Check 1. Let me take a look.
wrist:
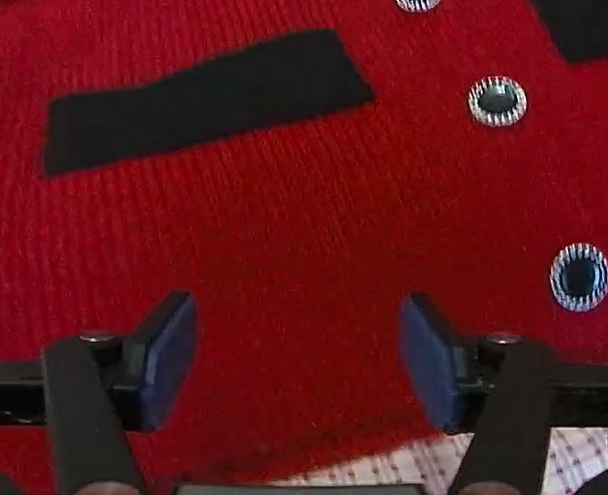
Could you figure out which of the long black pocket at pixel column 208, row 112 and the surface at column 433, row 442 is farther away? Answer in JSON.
{"answer": "long black pocket at pixel column 208, row 112"}
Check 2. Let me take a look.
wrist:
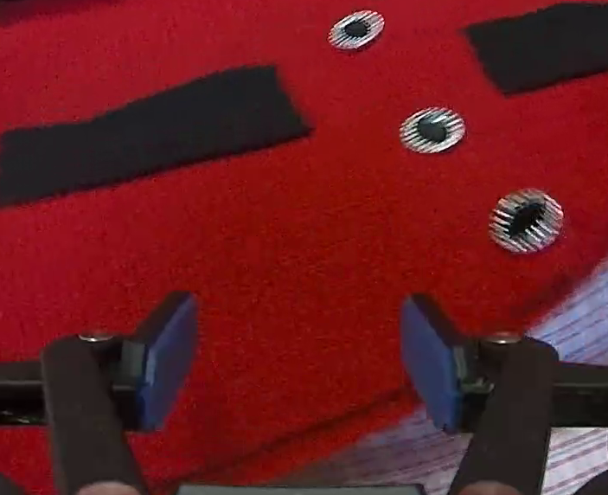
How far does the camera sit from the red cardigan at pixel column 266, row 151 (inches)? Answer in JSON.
{"answer_in": 9.1}
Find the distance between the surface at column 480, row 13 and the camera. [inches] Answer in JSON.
{"answer_in": 11.3}
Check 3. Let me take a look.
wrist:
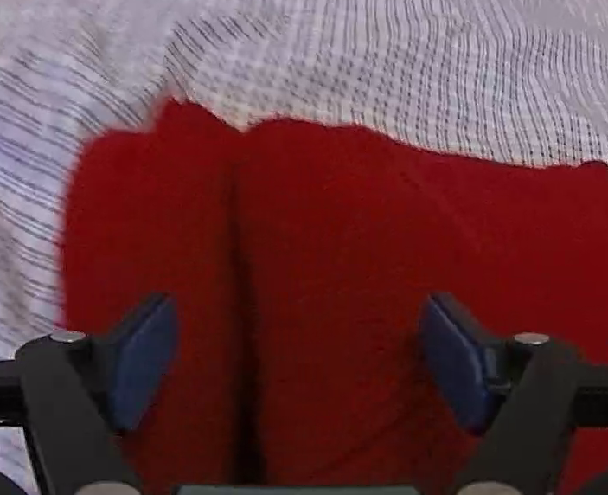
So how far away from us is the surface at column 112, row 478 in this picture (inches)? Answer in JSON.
{"answer_in": 2.7}
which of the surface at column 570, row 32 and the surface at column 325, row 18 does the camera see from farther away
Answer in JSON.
{"answer": "surface at column 570, row 32"}
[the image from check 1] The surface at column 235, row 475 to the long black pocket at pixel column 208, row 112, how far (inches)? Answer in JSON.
{"answer_in": 5.0}
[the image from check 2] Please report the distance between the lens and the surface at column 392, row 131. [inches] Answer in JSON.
{"answer_in": 9.3}
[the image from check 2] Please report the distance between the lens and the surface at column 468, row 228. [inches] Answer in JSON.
{"answer_in": 8.2}
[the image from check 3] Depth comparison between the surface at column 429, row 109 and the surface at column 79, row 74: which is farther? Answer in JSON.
{"answer": "surface at column 429, row 109"}
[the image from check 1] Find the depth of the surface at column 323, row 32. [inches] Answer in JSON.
{"answer_in": 9.8}
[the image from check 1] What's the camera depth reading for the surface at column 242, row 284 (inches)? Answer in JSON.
{"answer_in": 7.3}
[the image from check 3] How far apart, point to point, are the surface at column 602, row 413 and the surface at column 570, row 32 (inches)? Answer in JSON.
{"answer_in": 16.6}
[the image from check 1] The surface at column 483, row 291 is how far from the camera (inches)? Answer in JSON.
{"answer_in": 7.3}
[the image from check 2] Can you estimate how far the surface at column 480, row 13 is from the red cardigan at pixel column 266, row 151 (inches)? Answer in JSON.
{"answer_in": 5.4}
